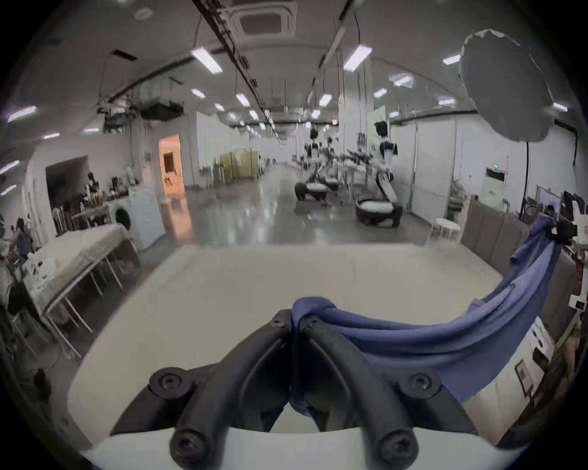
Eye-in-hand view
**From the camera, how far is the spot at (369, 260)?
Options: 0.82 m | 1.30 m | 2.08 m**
0.82 m

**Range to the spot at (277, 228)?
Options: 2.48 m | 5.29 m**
2.48 m

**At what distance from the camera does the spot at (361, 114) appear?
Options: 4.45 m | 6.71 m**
4.45 m

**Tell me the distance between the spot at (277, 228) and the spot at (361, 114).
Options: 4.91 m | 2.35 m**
4.91 m

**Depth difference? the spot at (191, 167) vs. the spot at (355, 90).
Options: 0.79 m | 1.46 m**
1.46 m

